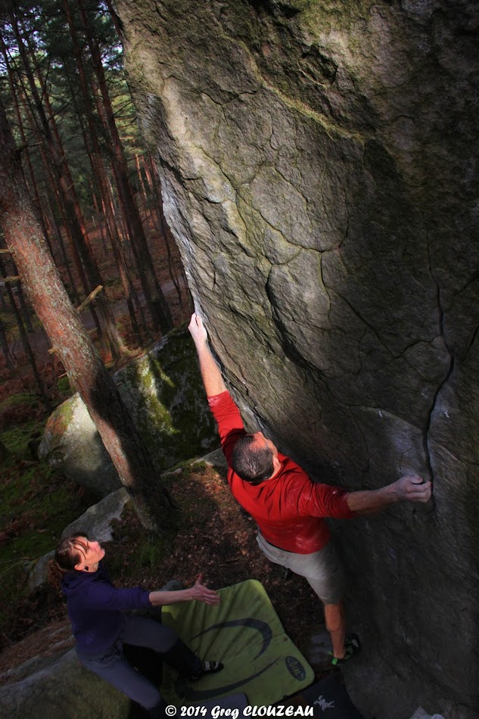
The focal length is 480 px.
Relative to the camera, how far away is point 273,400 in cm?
347

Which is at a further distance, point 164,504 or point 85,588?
point 164,504

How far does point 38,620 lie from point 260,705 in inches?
131

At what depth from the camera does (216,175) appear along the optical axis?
8.55 ft

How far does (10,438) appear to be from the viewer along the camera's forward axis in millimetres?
12367

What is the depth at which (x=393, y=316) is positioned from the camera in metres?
2.36

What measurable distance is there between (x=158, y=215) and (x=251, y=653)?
22.9 meters

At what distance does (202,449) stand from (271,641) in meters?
3.86

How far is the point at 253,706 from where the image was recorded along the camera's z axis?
146 inches

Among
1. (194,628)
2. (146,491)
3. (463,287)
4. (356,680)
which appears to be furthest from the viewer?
(146,491)

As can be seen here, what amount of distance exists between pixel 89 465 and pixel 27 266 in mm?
4392

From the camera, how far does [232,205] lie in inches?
104

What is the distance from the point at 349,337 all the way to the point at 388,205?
752 millimetres

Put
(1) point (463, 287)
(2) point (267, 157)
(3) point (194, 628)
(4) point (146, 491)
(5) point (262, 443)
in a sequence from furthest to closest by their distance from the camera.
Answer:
(4) point (146, 491)
(3) point (194, 628)
(5) point (262, 443)
(2) point (267, 157)
(1) point (463, 287)

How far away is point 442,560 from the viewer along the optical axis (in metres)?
2.84

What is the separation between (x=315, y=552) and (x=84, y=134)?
14.0 m

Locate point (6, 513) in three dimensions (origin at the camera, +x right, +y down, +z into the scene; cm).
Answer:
(-442, 292, 910)

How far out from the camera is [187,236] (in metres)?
3.08

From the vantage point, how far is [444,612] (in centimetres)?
300

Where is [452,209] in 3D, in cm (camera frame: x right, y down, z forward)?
(86, -61, 194)

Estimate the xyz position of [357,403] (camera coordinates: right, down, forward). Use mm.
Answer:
(693, 256, 2820)

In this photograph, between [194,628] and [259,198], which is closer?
[259,198]
